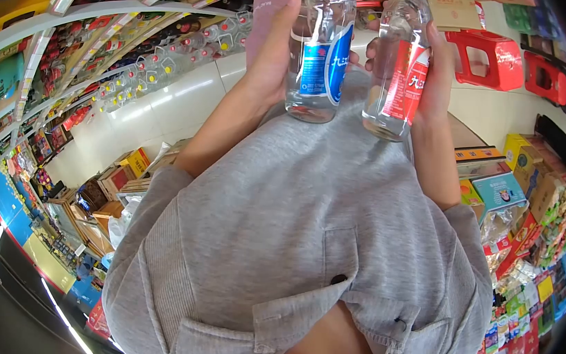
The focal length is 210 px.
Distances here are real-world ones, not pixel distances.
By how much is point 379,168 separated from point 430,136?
0.098m

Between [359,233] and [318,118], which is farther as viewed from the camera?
[318,118]

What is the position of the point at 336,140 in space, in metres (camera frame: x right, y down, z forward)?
(0.069, -0.047, 0.266)

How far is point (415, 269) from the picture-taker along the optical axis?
14.8 centimetres

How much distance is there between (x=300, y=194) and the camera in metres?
0.200

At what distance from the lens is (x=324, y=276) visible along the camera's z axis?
0.149 m

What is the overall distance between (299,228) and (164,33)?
1.431 metres

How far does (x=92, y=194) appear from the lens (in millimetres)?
1638

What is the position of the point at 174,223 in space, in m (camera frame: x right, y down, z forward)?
(-0.094, 0.041, 0.166)

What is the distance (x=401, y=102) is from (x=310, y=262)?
183 mm

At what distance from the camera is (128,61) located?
111.3 cm

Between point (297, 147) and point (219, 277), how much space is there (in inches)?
6.28

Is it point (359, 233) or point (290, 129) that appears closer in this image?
point (359, 233)

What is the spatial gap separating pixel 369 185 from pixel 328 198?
0.201ft

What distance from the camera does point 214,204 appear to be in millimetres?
179

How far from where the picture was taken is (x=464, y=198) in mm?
525

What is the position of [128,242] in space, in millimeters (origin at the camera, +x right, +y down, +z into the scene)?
(-155, 68, 166)

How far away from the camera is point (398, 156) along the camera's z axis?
0.270 meters

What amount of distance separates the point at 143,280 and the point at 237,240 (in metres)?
0.088

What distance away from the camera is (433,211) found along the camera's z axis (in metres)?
0.214
